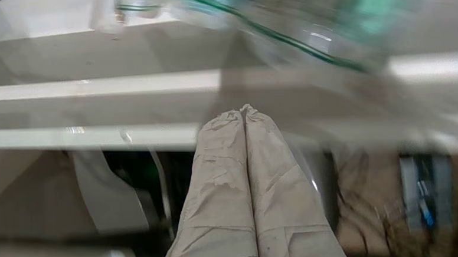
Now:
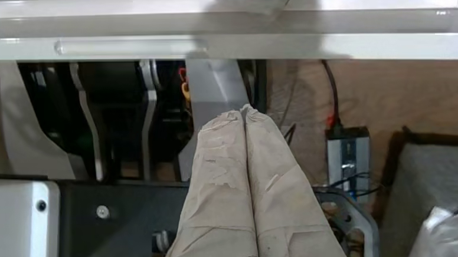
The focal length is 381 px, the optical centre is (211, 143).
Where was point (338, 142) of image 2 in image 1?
[411, 160]
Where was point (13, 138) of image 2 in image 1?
[81, 177]
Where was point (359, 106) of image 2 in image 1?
hidden
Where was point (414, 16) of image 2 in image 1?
out of view
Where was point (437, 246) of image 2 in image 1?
out of view
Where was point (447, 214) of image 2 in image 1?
out of view
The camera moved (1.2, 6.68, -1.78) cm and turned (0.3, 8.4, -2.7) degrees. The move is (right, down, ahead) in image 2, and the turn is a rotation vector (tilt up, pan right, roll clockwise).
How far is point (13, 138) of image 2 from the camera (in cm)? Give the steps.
Same point in image 1: (81, 177)
Lens distortion: small
Corrected for the turn = (81, 177) rotated by (-0.3, -8.4, 2.7) degrees = (13, 173)
Shift in y = 173 - 138 = 35 px
Pixels from centre = 173 - 143 = 30 px
Depth = (focal length * move down - pixels from centre * move ahead) / shift = (381 * 6.68 - 30 * (-1.78)) / 35 = (2545.08 - (-53.4)) / 35 = 2598.48 / 35 = 74.2 cm
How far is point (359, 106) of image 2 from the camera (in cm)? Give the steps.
Same point in image 1: hidden, so can't triangulate
Depth ≈ 88.9 cm
